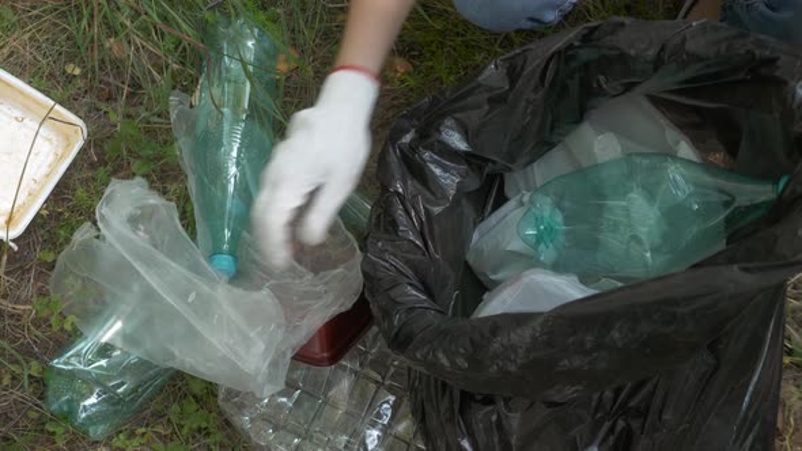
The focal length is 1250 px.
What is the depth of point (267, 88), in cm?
146.8
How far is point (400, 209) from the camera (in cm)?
117.1
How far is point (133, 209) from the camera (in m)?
1.308
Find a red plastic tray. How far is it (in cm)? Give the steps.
Pixel: (336, 336)
Edge pixels: (305, 363), (369, 307)
Span in the image = √((369 - 305)² + (363 - 307)²) = 85 px
Physical span ≈ 8.8 cm
Distance = focal length · physical span / span in the image = 1250 · 8.8 / 85 = 129.4 cm
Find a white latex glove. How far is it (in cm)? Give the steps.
Pixel: (316, 166)
Edge pixels: (268, 260), (363, 74)
Span in the image = √((363 - 268)² + (260 - 74)²) = 209 px
Physical span ≈ 19.3 cm
Distance = focal length · physical span / span in the image = 1250 · 19.3 / 209 = 115.4 cm
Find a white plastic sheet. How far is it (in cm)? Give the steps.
Pixel: (196, 296)
Edge pixels: (57, 264), (348, 307)
Span in the image = √((348 - 57)² + (307 - 264)²) = 294 px
Physical span ≈ 30.1 cm
Distance = focal length · physical span / span in the image = 1250 · 30.1 / 294 = 128.0 cm
